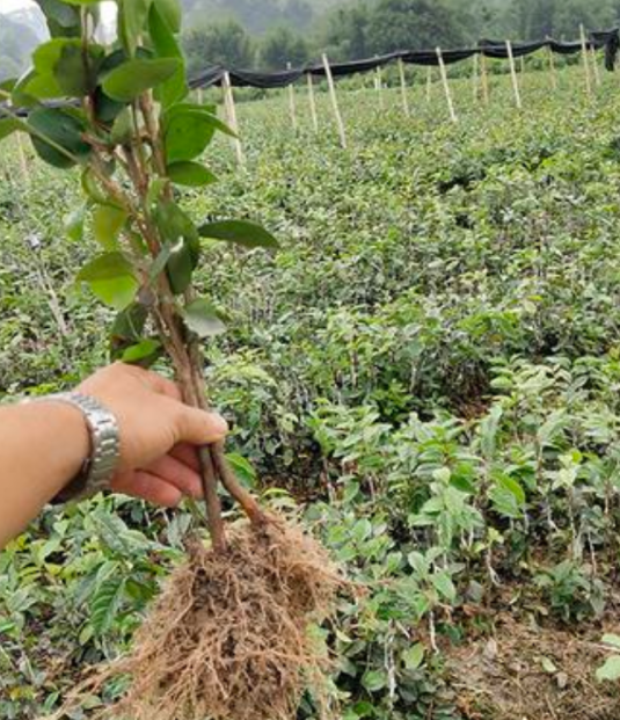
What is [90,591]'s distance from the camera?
5.96ft

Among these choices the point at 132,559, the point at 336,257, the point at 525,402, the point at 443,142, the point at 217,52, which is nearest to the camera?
the point at 132,559

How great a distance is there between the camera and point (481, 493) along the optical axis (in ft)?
8.43

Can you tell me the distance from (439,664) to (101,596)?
1.00 meters

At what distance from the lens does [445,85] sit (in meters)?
12.5

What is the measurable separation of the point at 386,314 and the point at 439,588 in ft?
5.76

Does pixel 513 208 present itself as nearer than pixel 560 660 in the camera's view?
No

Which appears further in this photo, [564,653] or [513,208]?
[513,208]

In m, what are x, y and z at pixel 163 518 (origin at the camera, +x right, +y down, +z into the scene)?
(-0.50, 0.54, 2.79)

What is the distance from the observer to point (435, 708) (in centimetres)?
211

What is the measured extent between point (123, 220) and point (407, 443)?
1.44 metres

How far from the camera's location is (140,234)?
1.20m

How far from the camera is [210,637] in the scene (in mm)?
1275

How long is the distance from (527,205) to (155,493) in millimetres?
4325

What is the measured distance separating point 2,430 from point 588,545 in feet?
7.38

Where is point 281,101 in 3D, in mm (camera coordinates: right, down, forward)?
(-1015, -9044, 29024)

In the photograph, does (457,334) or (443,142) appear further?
(443,142)

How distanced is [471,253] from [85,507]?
2.83m

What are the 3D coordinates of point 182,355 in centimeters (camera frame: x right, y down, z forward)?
(-19, -1, 121)

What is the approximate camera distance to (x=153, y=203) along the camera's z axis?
115 centimetres

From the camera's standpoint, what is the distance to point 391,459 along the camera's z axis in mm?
2436

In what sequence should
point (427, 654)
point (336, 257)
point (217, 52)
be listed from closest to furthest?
1. point (427, 654)
2. point (336, 257)
3. point (217, 52)

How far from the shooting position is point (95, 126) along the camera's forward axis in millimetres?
1090
